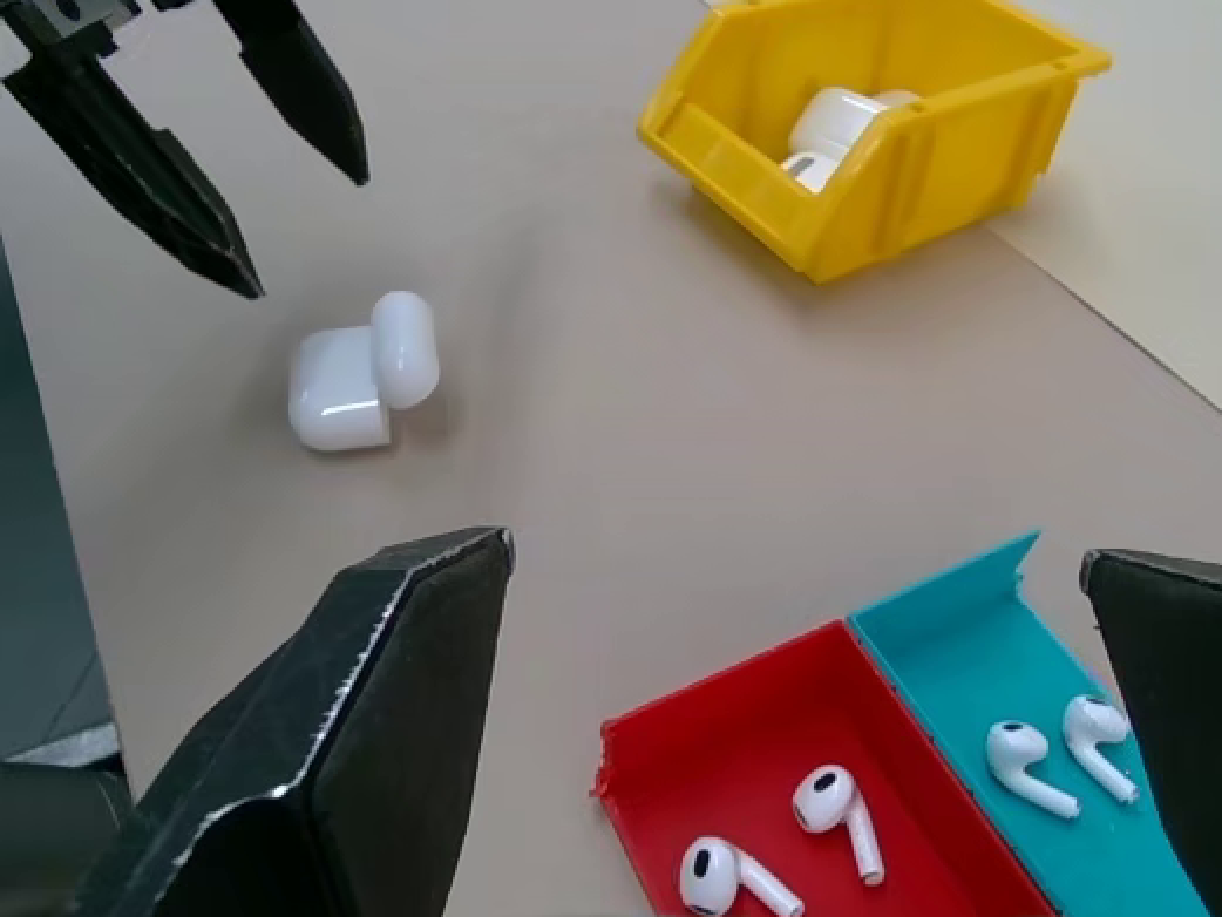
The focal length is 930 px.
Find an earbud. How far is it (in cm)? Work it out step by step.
Pixel: (826, 803)
Edge pixels: (805, 779), (880, 854)
Size in the image = sqrt((880 - 805)^2 + (854 - 779)^2) = 106 px
Actual size: about 2.6 cm
Distance from the camera = focal length * actual size / size in the image = 930 * 2.6 / 106 = 22.8 cm
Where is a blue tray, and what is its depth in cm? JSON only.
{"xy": [962, 646], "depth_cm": 28.4}
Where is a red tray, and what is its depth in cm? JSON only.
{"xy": [711, 758], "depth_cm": 25.2}
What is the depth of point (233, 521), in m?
0.30
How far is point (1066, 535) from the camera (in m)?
0.32
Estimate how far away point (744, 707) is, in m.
0.25
